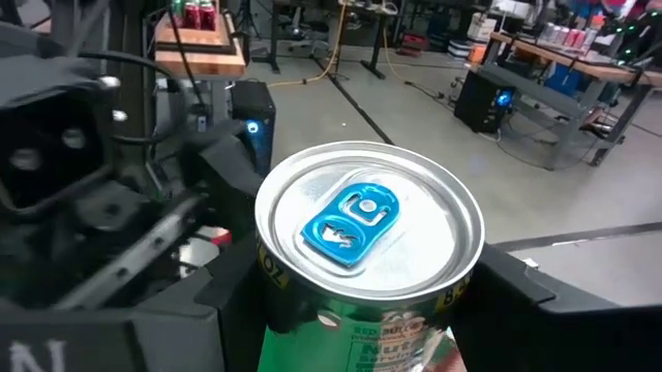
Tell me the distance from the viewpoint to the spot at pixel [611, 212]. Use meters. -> The camera is 2.40 m from the spot at pixel [611, 212].
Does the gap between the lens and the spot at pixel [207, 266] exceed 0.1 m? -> no
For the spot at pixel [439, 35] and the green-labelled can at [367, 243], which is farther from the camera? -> The spot at pixel [439, 35], by depth.
